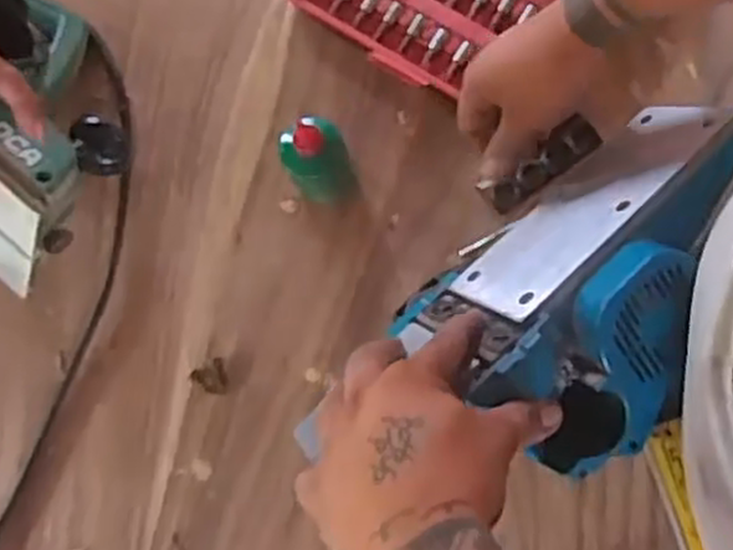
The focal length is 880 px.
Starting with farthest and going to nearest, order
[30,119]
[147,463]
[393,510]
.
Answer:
[147,463], [30,119], [393,510]

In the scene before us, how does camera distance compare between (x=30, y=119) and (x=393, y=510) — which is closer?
(x=393, y=510)

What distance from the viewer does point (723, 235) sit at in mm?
521

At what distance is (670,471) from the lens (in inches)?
24.94

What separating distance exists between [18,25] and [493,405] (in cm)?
41.9

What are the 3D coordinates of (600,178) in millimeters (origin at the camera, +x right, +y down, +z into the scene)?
(168, -69, 609)

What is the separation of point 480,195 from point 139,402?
0.986 feet

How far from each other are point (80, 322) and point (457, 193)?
30.6 centimetres

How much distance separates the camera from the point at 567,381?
1.716 feet

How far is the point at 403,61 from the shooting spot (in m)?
0.72

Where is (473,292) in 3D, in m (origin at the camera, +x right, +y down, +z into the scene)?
(0.074, 0.011, 0.589)

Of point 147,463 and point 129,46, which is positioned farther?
point 129,46

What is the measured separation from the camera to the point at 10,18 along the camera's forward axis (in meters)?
0.64

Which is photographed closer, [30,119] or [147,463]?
[30,119]

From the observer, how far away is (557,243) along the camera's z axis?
0.57 meters

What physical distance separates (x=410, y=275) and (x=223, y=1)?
298 mm

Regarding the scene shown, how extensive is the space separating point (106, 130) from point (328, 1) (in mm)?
208

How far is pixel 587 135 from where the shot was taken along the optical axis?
709 millimetres

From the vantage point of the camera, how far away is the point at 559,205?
608mm

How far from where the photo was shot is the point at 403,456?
446mm

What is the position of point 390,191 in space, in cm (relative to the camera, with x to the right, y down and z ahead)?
(2.2, -6.8, 71.7)

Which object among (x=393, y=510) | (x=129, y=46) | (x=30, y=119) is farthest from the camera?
(x=129, y=46)

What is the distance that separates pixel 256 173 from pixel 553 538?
0.36 m
